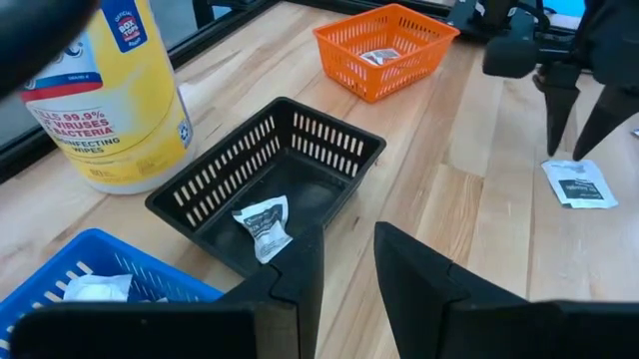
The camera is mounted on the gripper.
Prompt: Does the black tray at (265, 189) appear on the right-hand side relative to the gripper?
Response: No

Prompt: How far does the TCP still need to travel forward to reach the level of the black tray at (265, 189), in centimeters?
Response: 18.5 centimeters

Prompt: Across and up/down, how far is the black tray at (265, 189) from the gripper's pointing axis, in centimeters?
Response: 6.4 centimeters left and 5.4 centimeters down

